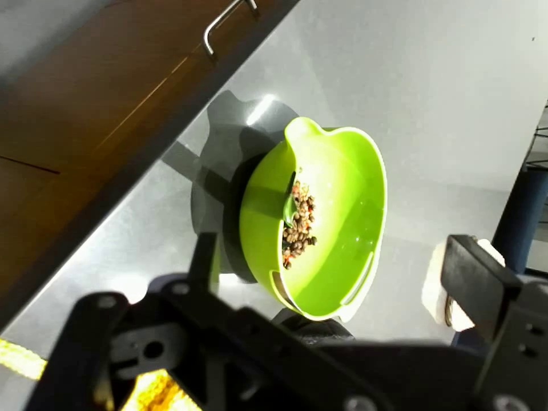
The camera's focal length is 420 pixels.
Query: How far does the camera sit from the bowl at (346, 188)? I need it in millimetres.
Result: The depth of the bowl at (346, 188) is 481 mm.
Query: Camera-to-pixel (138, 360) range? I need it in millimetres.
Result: Pixel (138, 360) sits 111 mm from the camera.
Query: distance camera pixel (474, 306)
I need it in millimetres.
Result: The distance from the camera to pixel (474, 306) is 142 mm.
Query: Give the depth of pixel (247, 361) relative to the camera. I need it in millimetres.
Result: Looking through the camera, pixel (247, 361) is about 83 mm away.
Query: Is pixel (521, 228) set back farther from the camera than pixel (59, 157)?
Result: Yes
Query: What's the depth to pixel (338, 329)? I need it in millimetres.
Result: The z-distance from the camera to pixel (338, 329) is 499 mm.
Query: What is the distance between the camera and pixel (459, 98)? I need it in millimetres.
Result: The depth of pixel (459, 98) is 853 mm.
